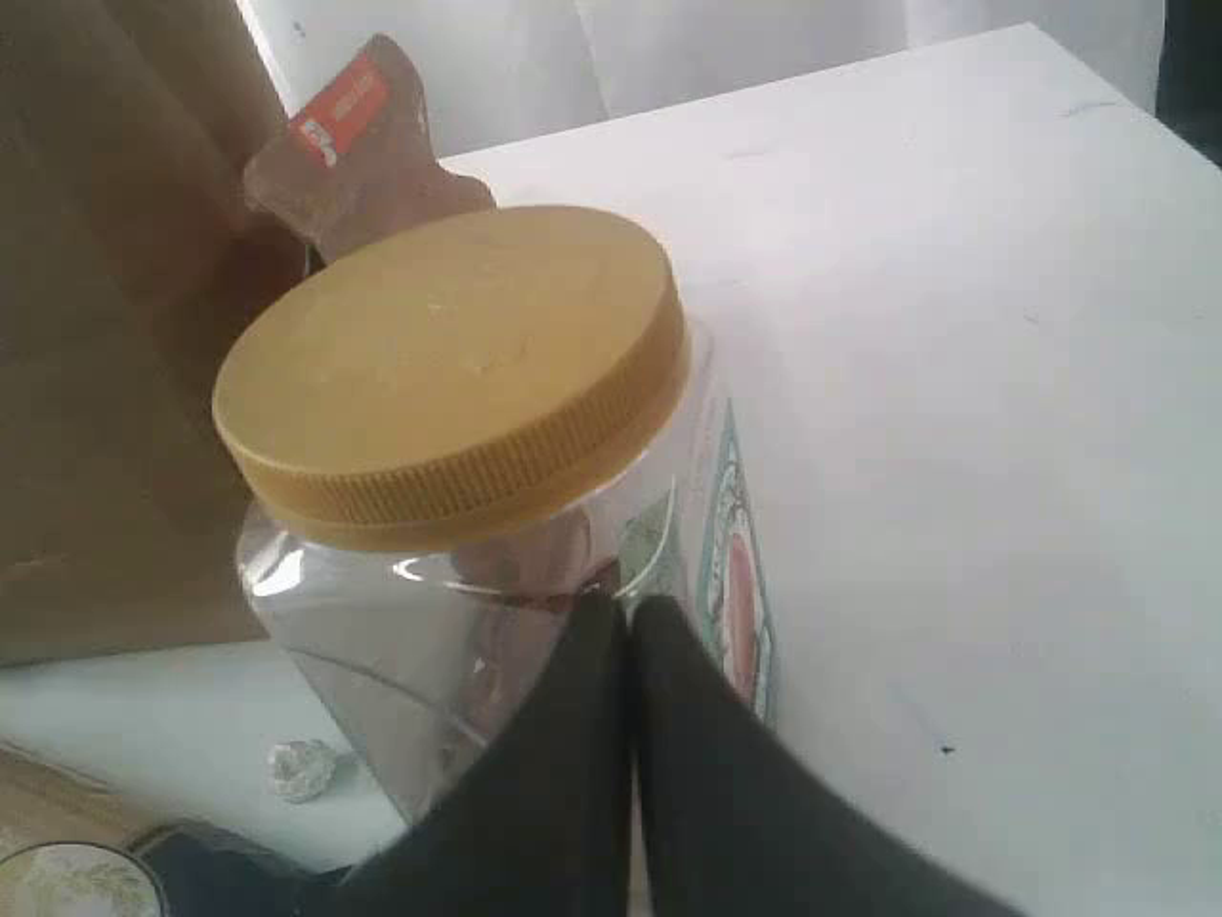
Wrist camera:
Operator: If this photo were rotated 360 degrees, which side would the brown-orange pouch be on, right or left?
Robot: left
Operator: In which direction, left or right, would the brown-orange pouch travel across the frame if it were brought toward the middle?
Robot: right
